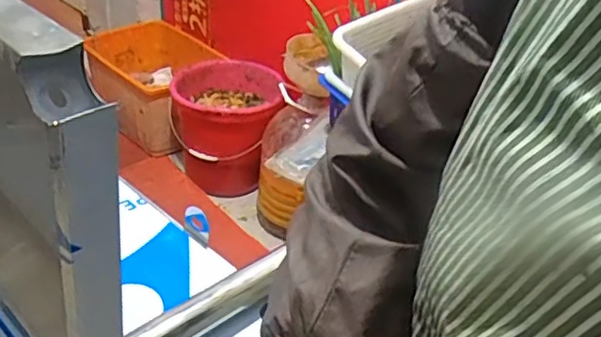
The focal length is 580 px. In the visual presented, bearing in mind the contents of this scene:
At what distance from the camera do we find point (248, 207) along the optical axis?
1.88 m

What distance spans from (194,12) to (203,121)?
0.60m

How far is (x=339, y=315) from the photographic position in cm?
30.0

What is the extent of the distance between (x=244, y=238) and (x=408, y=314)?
6.409 ft

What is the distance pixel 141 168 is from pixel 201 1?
63.8 centimetres

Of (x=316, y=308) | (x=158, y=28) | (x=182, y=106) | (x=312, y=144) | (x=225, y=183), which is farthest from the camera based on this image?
(x=158, y=28)

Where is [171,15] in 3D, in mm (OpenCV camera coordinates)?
(-463, -549, 2061)

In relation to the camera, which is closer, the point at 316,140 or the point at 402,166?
the point at 402,166

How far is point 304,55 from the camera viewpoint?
4.892ft

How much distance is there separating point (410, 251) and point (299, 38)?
1225 millimetres

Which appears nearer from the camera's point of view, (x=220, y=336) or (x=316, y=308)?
(x=316, y=308)

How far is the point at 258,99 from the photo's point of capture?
194.5 cm

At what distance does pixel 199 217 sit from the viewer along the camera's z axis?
2.095 feet

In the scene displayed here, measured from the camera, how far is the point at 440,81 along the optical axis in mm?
300

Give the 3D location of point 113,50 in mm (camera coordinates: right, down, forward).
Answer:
(-719, -454, 2184)

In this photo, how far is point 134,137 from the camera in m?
2.00

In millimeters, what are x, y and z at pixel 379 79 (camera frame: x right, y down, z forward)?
(47, -54, 359)

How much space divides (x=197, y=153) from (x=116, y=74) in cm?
56.0

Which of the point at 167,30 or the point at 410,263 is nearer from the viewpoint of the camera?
the point at 410,263

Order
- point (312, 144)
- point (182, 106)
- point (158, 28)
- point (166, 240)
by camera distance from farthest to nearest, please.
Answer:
point (158, 28), point (182, 106), point (312, 144), point (166, 240)

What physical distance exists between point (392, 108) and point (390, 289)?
99 millimetres

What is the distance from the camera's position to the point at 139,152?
2.05m

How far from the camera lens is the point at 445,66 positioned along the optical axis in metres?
0.30
